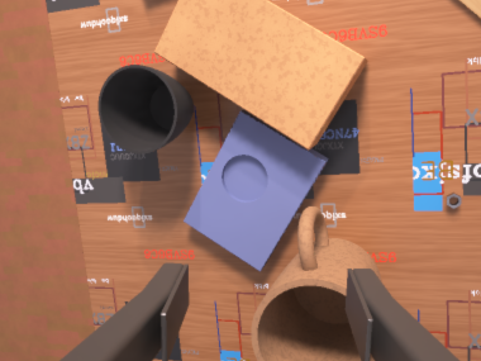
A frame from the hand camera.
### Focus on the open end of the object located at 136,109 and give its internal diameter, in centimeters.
5.9 cm

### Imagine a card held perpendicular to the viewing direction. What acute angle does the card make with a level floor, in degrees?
22°

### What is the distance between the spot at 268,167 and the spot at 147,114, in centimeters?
11.3 cm

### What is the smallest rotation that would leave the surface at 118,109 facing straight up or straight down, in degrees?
80°

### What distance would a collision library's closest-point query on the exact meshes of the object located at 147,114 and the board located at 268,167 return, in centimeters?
3.2 cm

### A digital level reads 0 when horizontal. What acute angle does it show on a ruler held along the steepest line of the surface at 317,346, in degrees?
87°

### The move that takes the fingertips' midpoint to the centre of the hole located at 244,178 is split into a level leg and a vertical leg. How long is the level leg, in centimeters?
6.6 cm

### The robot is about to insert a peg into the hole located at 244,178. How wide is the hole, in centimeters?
3.8 cm

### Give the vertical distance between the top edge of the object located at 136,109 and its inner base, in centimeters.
5.2 cm

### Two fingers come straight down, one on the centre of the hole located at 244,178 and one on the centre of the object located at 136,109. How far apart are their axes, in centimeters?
8.6 cm

